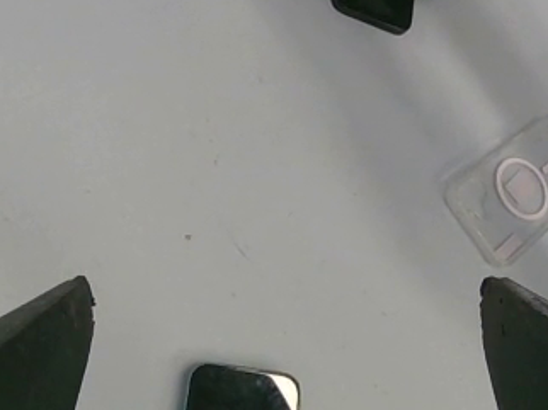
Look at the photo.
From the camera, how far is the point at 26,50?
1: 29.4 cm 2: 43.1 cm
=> 2: 43.1 cm
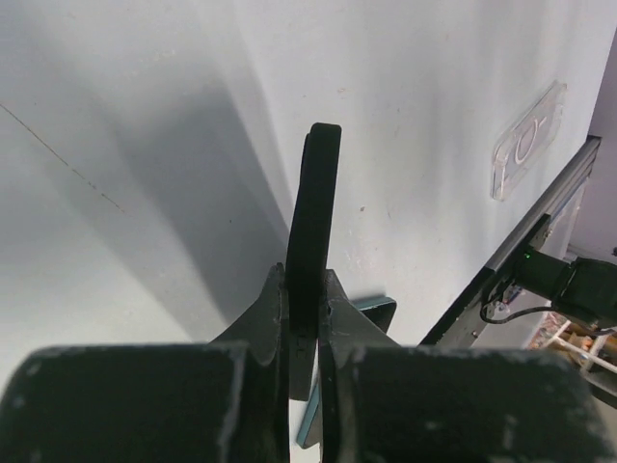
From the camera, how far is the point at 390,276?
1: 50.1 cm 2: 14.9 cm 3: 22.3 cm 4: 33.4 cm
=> 4: 33.4 cm
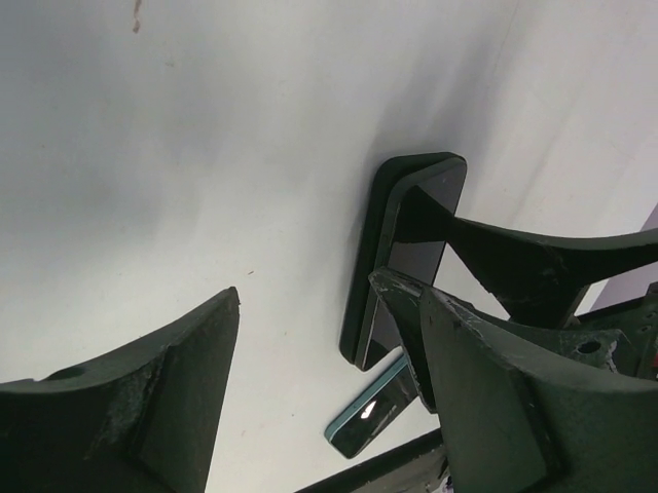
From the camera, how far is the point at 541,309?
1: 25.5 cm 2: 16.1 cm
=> 1: 25.5 cm
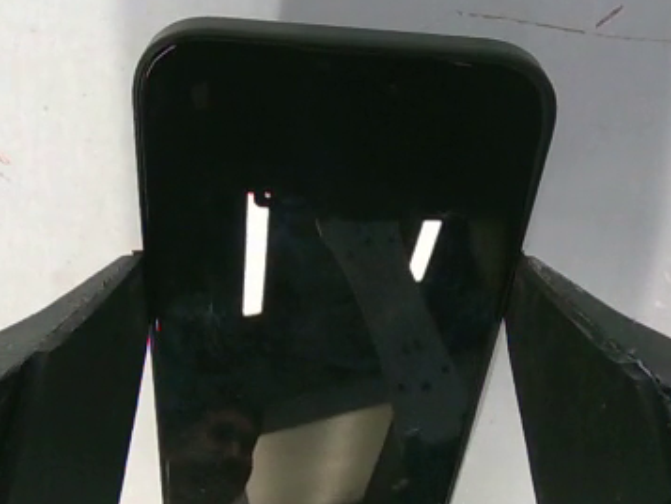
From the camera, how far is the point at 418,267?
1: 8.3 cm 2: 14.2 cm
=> 2: 14.2 cm
